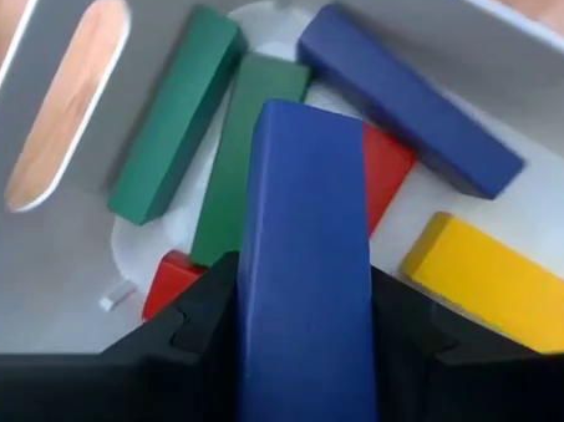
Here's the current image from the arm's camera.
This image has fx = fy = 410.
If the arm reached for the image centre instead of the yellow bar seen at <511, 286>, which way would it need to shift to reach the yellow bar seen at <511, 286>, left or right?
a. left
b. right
b
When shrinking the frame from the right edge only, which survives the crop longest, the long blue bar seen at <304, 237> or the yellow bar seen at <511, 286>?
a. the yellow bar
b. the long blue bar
b
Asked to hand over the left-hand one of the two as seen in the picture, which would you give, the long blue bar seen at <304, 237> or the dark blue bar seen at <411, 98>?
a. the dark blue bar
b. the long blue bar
b
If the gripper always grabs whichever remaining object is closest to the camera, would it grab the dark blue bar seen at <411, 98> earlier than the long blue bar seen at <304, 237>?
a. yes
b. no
b
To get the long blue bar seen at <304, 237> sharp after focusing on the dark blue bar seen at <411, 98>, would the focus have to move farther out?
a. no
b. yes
a
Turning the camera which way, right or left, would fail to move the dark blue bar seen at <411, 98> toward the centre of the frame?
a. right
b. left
b
